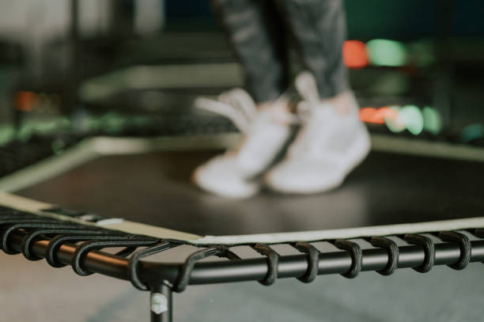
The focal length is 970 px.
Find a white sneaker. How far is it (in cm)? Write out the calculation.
Position in the image: (320, 145)
Edges: (298, 193), (352, 95)
Apparent size = sqrt((352 - 298)^2 + (193 - 95)^2) = 112 px
Actual size: about 17.0 cm
Depth = focal length * actual size / apparent size = 970 * 17.0 / 112 = 147.2 cm
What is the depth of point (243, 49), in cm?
151.9
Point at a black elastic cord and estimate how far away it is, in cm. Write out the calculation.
Position in the image: (104, 244)
Edges: (71, 261), (156, 240)
Apparent size = sqrt((156 - 71)^2 + (261 - 240)^2) = 88 px
Actual size: about 10.0 cm
Depth = focal length * actual size / apparent size = 970 * 10.0 / 88 = 110.2 cm
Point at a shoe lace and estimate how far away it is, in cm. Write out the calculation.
Position in the image: (232, 107)
Edges: (197, 98), (256, 113)
Apparent size = sqrt((256 - 197)^2 + (113 - 98)^2) = 61 px
Actual size: about 9.9 cm
Depth = focal length * actual size / apparent size = 970 * 9.9 / 61 = 157.4 cm
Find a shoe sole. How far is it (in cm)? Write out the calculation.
Position in the image: (347, 168)
Edges: (279, 192), (370, 146)
Apparent size = sqrt((370 - 279)^2 + (192 - 146)^2) = 102 px
Actual size: about 16.0 cm
Depth = focal length * actual size / apparent size = 970 * 16.0 / 102 = 152.2 cm
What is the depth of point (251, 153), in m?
1.495
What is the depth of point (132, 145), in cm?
190.3
